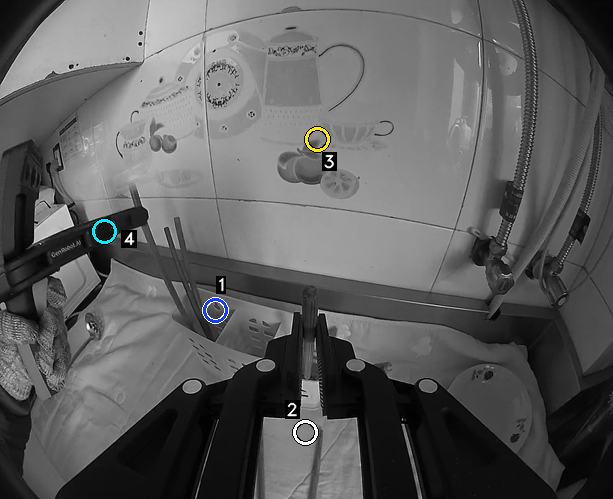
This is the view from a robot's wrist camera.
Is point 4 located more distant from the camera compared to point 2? nope
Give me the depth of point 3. 0.239m
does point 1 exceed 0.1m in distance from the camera yep
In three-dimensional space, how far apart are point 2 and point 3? 0.373m
